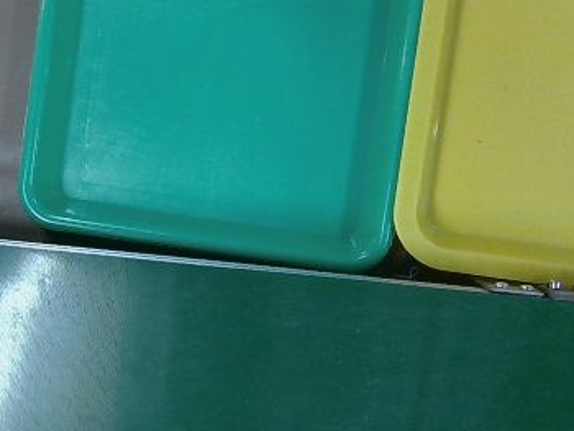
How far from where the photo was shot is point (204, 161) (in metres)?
0.525

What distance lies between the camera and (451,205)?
1.716 ft

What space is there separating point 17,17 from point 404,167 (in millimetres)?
289

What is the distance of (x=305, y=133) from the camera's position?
52.3 centimetres

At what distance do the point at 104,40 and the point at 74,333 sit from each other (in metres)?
0.203

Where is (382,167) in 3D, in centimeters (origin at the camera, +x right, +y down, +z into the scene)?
(6.3, -3.2, 50.9)

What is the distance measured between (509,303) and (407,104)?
0.466 ft

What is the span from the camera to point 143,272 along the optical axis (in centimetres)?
45.9

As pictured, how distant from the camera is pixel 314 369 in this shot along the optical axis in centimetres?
46.0

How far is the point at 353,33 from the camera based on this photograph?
0.518m

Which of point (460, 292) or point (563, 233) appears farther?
point (563, 233)

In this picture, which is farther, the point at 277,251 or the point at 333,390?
the point at 277,251

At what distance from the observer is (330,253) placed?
0.509 m

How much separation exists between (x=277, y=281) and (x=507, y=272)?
0.150 m

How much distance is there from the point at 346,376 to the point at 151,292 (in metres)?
0.128

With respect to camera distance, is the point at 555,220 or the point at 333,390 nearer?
the point at 333,390

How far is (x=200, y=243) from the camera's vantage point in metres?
0.508

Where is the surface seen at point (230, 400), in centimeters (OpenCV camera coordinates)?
(-3.4, 11.2, 46.2)

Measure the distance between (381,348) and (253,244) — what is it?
4.36 inches

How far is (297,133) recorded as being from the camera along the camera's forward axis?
523 millimetres

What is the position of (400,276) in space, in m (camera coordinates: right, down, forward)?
(0.078, 0.041, 0.525)
